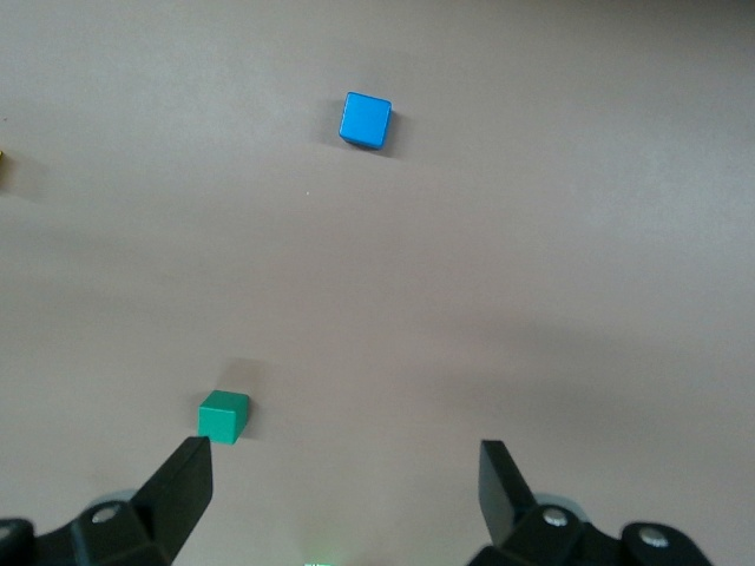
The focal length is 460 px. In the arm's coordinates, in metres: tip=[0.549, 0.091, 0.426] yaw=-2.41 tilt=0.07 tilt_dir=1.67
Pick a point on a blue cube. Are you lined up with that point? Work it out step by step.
Blue cube: pixel (367, 119)
Spot straight below the gripper: (383, 272)
Error right in the image ≈ -0.013 m
Error up in the image ≈ 0.180 m
Image right, in the arm's axes = (cos(yaw), sin(yaw)) = (cos(-2.41), sin(-2.41)) = (-0.744, -0.668)
Image up, in the arm's axes = (-sin(yaw), cos(yaw)) = (0.668, -0.744)
Move = error right × image right + error up × image up = -0.013 × (-0.744, -0.668) + 0.180 × (0.668, -0.744) = (0.130, -0.125) m
Target = tip + move = (0.549, 0.091) + (0.130, -0.125) = (0.679, -0.034) m
Length of the move = √(0.130² + (-0.125)²) = 0.180 m
Lined up (within 0.02 m)? 0.180 ≥ 0.02, so no
